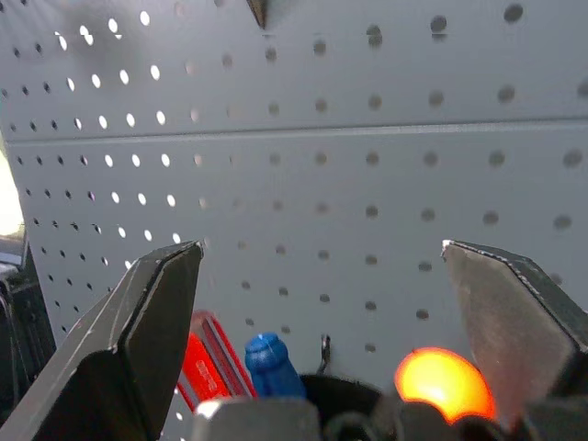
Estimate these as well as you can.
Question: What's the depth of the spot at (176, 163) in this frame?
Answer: Approximately 26.2 cm

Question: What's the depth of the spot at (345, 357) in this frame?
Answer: Approximately 24.8 cm

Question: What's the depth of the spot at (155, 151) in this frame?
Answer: Approximately 26.7 cm

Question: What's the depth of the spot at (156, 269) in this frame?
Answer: Approximately 7.7 cm

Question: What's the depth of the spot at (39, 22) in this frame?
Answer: Approximately 28.0 cm

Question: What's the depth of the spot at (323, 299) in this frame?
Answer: Approximately 24.4 cm

